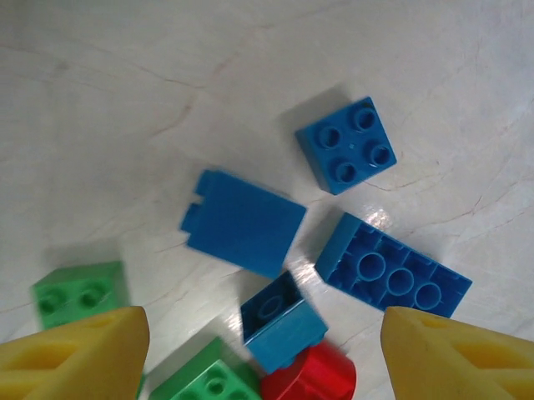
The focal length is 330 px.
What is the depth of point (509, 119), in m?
0.163
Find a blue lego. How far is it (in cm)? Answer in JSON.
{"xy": [345, 146], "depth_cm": 13.6}
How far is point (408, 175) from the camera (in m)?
0.162
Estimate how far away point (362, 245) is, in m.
0.148
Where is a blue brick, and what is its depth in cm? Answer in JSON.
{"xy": [282, 324], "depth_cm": 13.4}
